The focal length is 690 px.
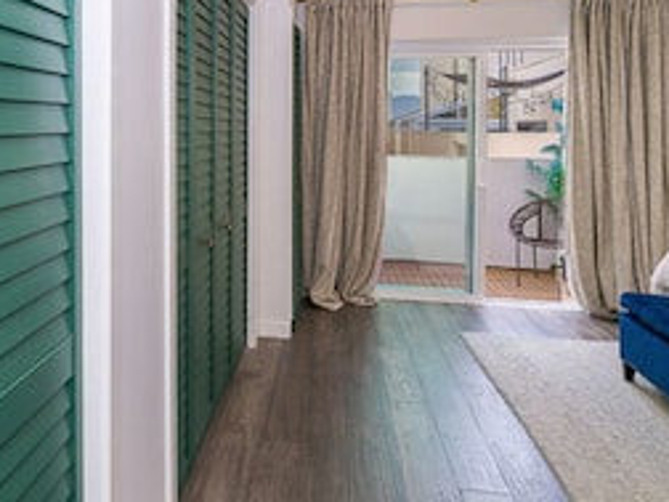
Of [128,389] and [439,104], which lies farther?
[439,104]

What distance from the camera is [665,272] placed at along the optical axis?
4.19 meters

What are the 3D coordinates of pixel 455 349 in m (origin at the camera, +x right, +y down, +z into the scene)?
(0.63, 0.53, 4.44)

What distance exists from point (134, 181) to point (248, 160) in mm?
2433

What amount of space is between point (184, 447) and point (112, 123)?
4.88 ft

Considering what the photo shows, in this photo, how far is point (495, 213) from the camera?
261 inches

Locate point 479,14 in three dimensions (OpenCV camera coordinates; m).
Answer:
(1.01, -1.74, 5.21)

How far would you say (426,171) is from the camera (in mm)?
5661

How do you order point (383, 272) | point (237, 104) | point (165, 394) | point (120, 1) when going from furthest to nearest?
point (383, 272) > point (237, 104) > point (165, 394) > point (120, 1)

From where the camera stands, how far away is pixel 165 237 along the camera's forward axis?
187 cm

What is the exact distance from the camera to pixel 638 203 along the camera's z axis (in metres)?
5.27

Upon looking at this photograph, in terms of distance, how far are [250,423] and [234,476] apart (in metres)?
0.48

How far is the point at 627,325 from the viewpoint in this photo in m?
3.91

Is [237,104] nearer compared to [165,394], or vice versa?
[165,394]

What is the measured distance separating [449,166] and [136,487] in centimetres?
429

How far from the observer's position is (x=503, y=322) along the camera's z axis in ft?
16.6

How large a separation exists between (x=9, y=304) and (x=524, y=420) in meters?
2.80

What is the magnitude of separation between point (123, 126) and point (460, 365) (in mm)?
3057

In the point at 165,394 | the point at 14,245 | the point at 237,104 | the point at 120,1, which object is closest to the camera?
the point at 14,245

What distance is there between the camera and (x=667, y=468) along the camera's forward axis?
3.10 meters

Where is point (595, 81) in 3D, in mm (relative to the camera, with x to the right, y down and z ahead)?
(1707, -1199, 5140)

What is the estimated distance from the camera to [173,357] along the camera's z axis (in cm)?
204

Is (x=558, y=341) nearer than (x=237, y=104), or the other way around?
(x=237, y=104)
